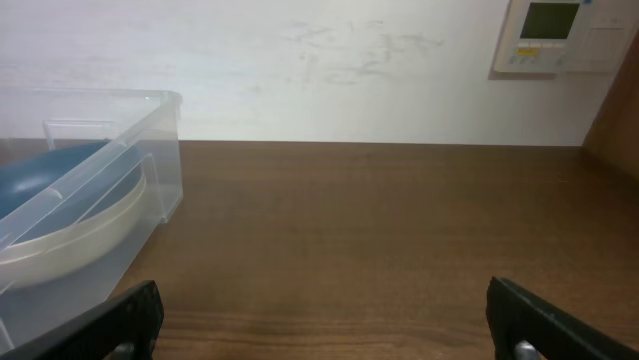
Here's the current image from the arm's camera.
Operator: What is the lateral distance, with direction, from the gripper tips to the white bowl at x=41, y=259? Give it in inches. Positive means left.
Robot: 6.9
Operator: What is the separation between the fingertips and the container at x=92, y=176? Give it in inches.
Robot: 8.6
Operator: After a 2.3 in push forward along its pointing axis, is the end effector still shy of the white bowl at x=41, y=259?
Robot: yes
